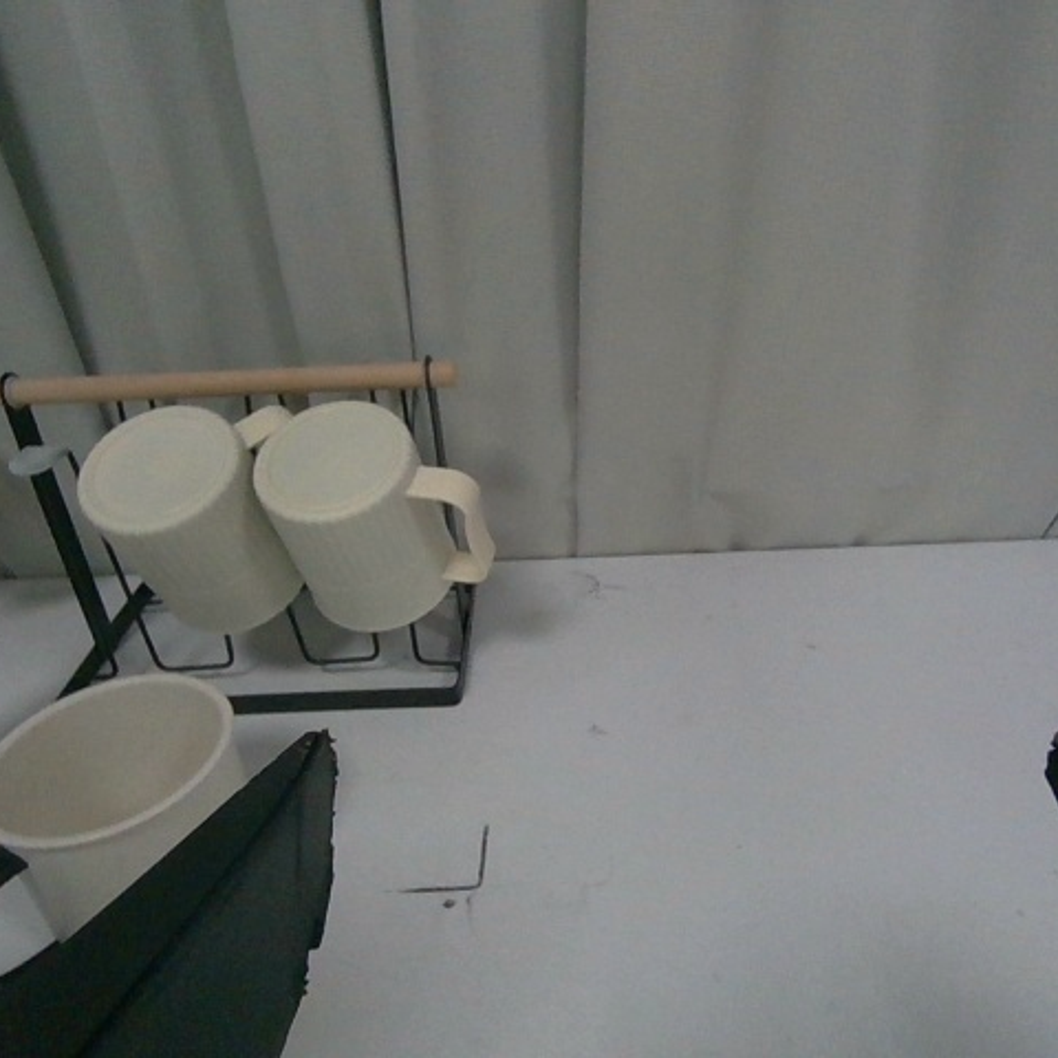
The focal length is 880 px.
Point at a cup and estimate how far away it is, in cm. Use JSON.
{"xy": [344, 486], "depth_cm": 39.4}
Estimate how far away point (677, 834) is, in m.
0.411
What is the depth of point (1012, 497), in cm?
60.4
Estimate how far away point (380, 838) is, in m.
0.411
